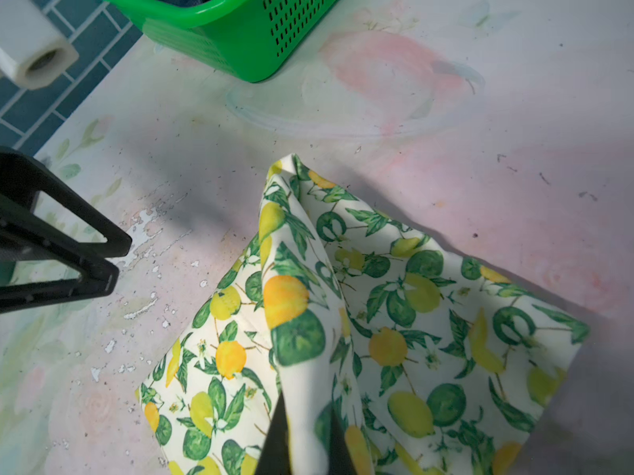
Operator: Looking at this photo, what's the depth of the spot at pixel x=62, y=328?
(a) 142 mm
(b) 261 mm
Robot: b
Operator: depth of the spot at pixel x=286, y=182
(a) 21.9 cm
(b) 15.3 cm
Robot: b
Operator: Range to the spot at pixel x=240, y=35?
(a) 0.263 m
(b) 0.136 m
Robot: a
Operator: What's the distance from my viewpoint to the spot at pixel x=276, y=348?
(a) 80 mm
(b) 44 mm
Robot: a
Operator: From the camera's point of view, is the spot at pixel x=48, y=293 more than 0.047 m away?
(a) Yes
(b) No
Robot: a
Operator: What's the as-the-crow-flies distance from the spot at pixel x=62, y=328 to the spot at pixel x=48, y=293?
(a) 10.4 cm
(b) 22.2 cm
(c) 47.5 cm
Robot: b
